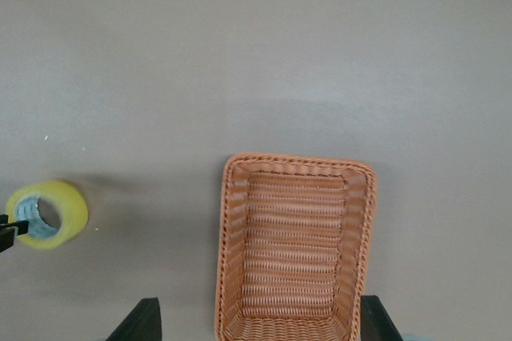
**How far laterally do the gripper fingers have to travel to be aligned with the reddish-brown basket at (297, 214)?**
right by 4.0 centimetres

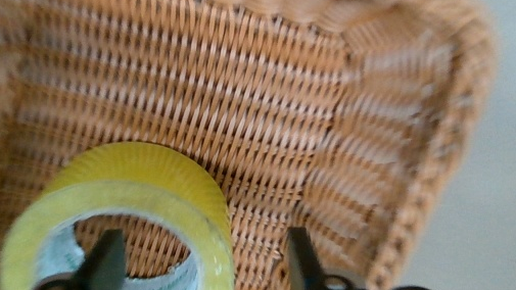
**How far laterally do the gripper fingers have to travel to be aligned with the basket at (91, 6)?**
left by 6.0 centimetres

